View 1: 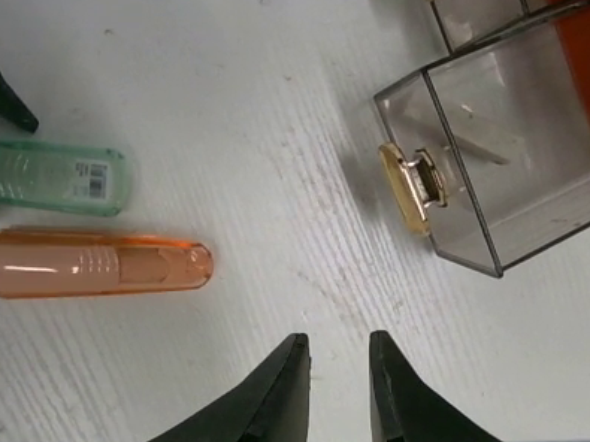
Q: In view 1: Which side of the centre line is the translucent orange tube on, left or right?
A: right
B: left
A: B: left
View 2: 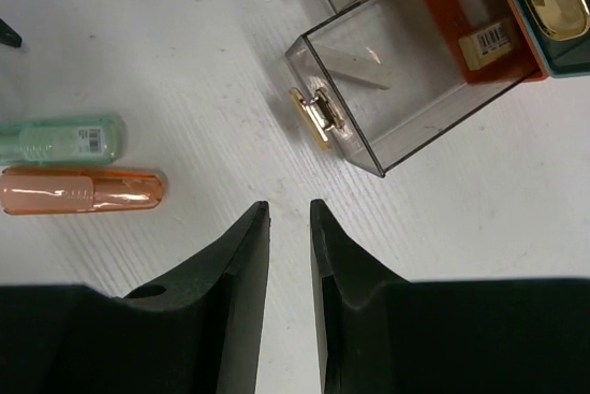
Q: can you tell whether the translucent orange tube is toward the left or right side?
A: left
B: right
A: A: left
